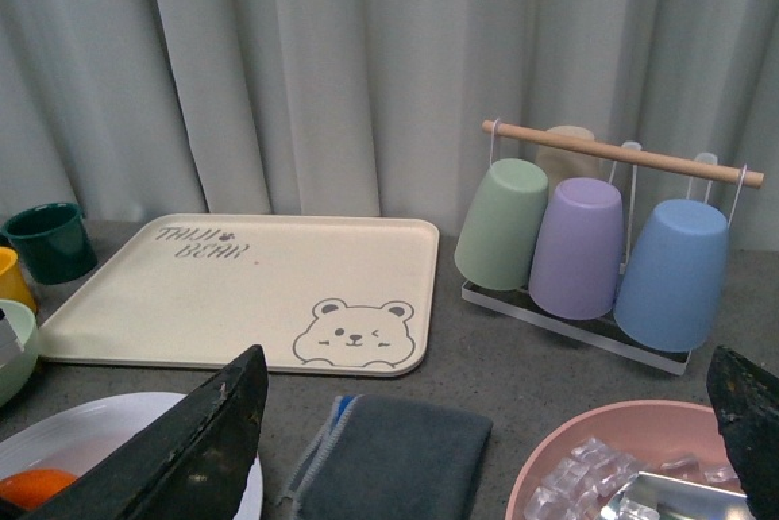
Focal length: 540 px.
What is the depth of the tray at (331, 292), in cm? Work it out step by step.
True span ≈ 38.9 cm
Opposite edges: (83, 283), (431, 299)
Span in the image = √((431 − 83)² + (299 − 283)²) = 348 px
Distance from the camera = focal length × true span ÷ span in the image = 540 × 38.9 ÷ 348 = 60.4 cm
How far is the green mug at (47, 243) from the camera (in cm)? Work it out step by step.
True span ≈ 9.6 cm
Opposite edges: (36, 206), (60, 283)
Span in the image = √((60 − 36)² + (283 − 206)²) = 81 px
Distance from the camera = focal length × true span ÷ span in the image = 540 × 9.6 ÷ 81 = 64.0 cm
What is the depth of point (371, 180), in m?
0.680
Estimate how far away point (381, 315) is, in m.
0.556
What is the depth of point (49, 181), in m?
0.707
